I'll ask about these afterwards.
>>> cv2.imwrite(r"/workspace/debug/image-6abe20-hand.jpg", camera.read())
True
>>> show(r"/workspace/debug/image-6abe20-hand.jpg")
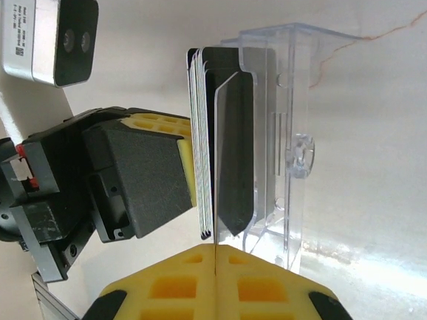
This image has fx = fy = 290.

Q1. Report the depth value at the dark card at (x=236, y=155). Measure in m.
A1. 0.131 metres.

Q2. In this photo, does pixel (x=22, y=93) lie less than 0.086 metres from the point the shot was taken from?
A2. No.

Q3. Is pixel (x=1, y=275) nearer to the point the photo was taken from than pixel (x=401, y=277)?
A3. No.

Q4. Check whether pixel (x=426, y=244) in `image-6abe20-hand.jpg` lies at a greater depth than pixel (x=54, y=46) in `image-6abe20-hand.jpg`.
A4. Yes.

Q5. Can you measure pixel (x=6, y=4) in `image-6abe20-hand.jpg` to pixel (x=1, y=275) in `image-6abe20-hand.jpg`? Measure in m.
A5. 0.784 metres.

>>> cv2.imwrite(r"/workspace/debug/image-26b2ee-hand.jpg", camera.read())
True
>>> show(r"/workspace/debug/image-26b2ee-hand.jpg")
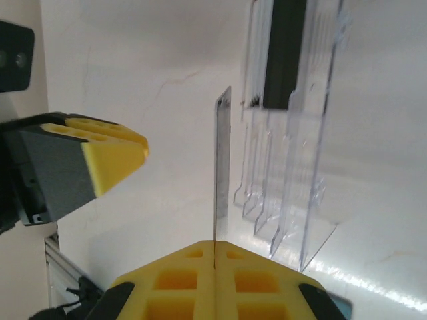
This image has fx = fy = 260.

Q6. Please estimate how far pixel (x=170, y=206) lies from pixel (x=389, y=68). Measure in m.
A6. 0.304 metres.

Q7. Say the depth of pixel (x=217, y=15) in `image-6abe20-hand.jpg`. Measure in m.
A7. 0.218 metres.

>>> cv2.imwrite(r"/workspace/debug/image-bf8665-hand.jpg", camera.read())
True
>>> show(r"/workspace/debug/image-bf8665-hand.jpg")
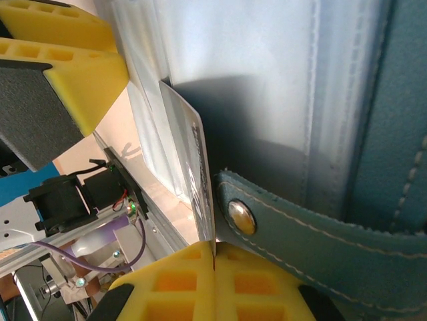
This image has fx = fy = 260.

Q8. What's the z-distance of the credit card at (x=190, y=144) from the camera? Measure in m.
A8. 0.088 metres.

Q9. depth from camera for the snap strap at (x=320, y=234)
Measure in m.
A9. 0.051 metres.

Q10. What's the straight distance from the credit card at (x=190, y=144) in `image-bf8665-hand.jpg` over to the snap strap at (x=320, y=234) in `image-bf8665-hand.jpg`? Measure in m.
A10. 0.050 metres.

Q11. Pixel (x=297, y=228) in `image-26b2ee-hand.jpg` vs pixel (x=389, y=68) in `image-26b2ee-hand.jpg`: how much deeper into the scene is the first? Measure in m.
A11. 0.063 metres.

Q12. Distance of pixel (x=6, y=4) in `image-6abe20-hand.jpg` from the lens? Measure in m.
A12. 0.114 metres.

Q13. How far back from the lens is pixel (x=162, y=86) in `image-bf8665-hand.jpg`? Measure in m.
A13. 0.102 metres.

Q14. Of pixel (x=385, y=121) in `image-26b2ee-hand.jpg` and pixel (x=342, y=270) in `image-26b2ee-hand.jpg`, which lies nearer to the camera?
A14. Pixel (x=385, y=121) in `image-26b2ee-hand.jpg`.

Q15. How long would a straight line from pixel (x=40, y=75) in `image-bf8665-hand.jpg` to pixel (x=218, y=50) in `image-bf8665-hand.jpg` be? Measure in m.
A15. 0.076 metres.

